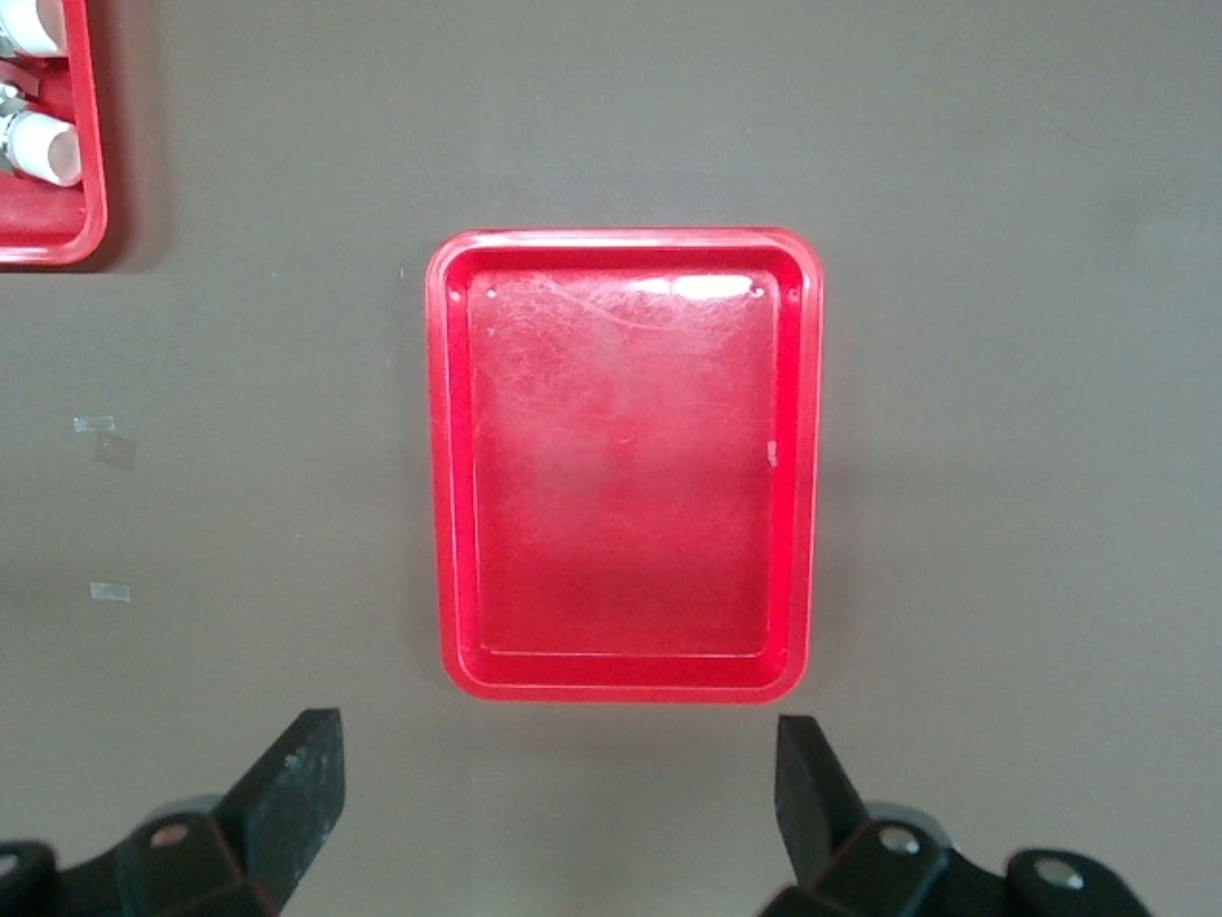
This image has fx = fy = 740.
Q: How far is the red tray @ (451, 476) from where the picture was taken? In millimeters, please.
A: Roughly 521 millimeters
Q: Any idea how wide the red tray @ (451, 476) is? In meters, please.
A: Roughly 0.267 meters
